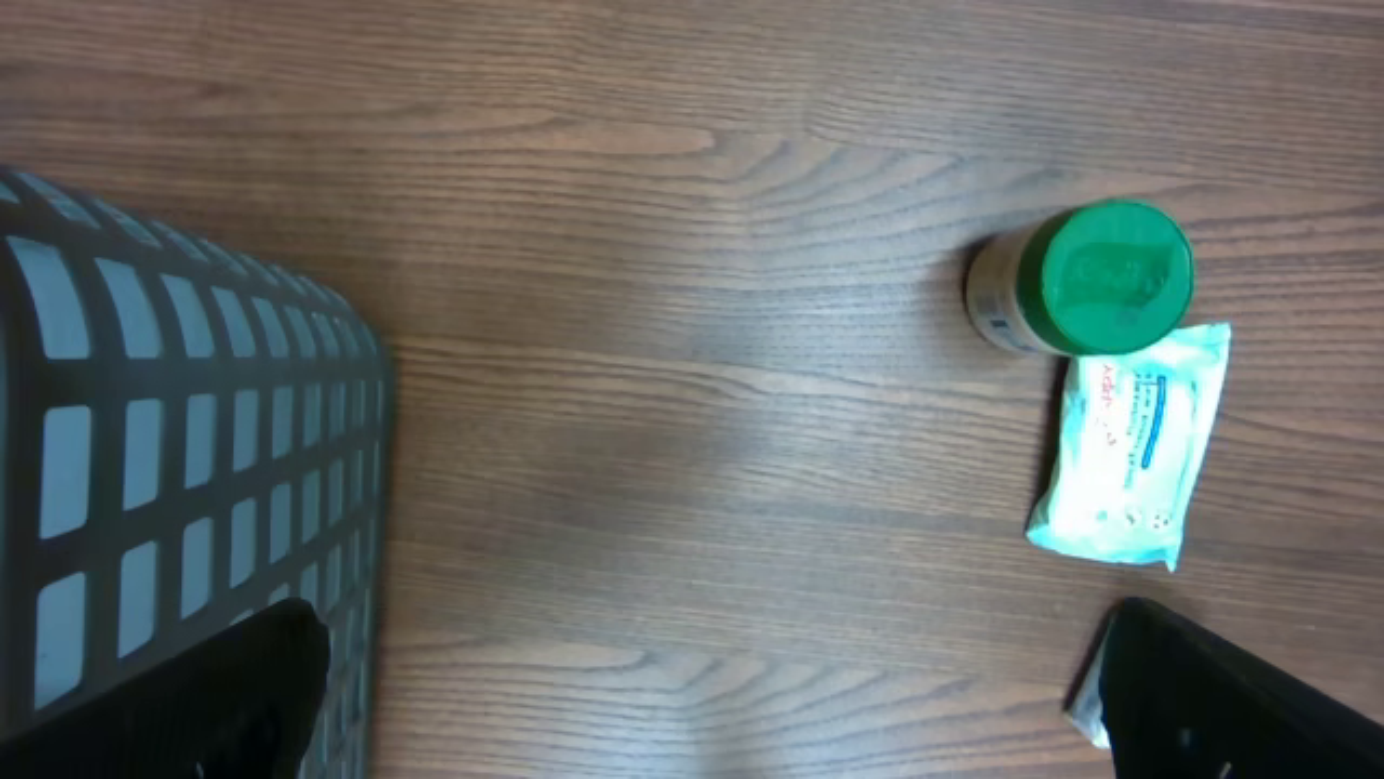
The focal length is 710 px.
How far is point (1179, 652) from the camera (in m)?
0.080
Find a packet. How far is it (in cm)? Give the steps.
Position in the image: (1140, 399)
Edge pixels: (1063, 417), (1203, 453)
Size in pixels = sqrt((1203 - 1063)**2 + (453 - 417)**2) = 145 px
Actual size ~ 7.3 cm
Depth = focal length * actual size / size in pixels = 710 * 7.3 / 145 = 35.7 cm
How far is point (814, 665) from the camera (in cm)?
39.2
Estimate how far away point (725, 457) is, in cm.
38.4
